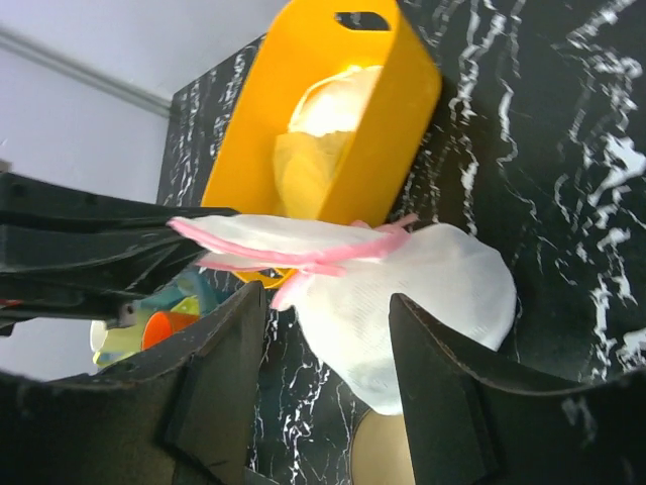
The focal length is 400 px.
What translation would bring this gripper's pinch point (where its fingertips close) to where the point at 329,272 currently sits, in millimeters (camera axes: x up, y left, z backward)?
(5, -3, -68)

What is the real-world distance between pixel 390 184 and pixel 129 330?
51.5 centimetres

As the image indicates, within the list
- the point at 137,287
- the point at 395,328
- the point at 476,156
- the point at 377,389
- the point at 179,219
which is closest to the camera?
the point at 395,328

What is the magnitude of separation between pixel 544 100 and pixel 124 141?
85.6 centimetres

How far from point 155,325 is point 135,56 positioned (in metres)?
0.578

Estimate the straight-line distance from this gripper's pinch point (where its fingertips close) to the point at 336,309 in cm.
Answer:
10.4

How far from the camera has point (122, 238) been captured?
0.214 meters

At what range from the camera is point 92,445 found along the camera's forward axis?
0.157ft

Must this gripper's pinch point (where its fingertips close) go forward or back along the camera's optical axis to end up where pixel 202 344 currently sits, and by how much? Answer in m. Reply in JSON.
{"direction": "back", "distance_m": 0.061}

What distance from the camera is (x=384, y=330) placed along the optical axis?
0.841ft

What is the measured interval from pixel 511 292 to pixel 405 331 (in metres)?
0.204

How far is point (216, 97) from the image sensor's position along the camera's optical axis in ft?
2.571

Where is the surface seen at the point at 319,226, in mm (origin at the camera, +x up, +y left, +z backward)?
(11, 4, -219)

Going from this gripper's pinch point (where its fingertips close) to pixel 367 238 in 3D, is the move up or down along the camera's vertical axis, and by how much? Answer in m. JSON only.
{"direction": "up", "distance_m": 0.024}

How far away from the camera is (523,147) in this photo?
1.194 feet

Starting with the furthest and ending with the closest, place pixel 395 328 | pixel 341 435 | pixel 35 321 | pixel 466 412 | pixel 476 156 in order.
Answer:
pixel 35 321 → pixel 341 435 → pixel 476 156 → pixel 395 328 → pixel 466 412

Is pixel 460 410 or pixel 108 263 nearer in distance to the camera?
pixel 460 410

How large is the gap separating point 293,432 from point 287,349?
10.3cm

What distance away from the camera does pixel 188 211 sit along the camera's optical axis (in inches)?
9.16

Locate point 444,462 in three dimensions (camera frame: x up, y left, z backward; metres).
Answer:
(-0.043, -0.023, -0.077)

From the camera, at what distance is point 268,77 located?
492 millimetres

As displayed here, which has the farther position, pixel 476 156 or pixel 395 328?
pixel 476 156

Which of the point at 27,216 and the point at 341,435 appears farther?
the point at 341,435

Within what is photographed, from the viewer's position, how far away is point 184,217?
0.742ft

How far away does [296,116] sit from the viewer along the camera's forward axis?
19.87 inches

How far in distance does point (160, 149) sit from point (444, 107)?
752mm

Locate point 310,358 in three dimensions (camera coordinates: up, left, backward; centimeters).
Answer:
(-13.9, 2.1, -49.3)
